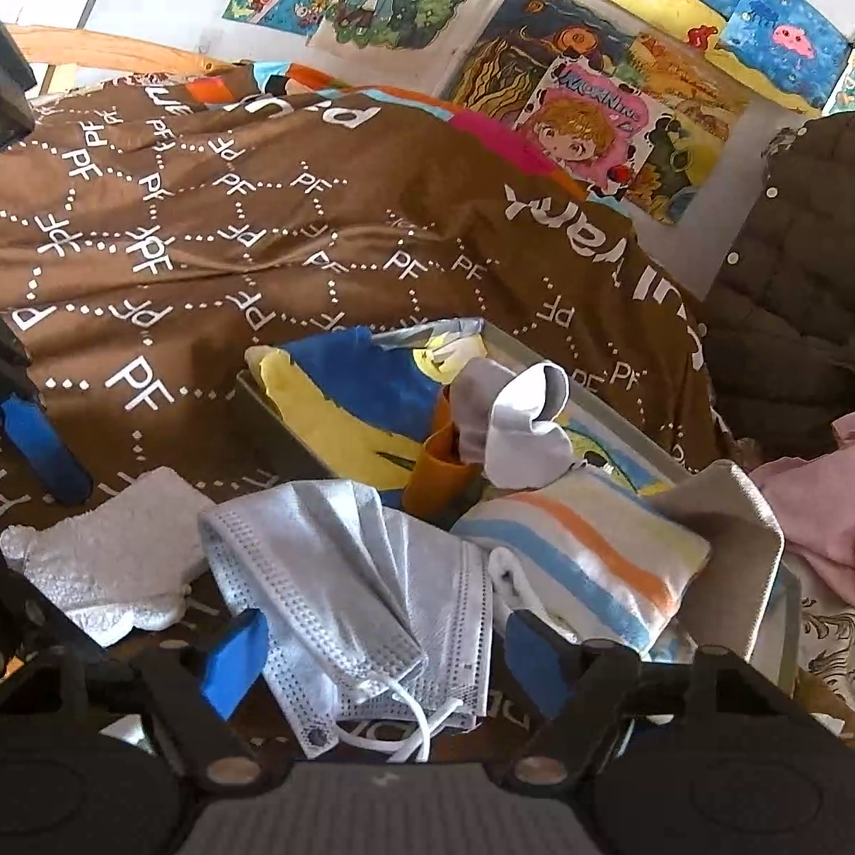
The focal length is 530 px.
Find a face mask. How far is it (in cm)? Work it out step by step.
Location: (367, 581)
Endpoints: (305, 481), (434, 735)
Span in the image = sqrt((434 - 305)^2 + (735 - 481)^2) = 285 px
True span ≈ 9.4 cm
Depth = focal length * true span / span in the image = 530 * 9.4 / 285 = 17.5 cm
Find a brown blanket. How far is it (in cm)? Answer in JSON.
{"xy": [240, 234], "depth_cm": 38.8}
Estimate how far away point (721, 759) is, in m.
0.05
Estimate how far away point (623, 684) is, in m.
0.07
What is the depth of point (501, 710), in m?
0.20
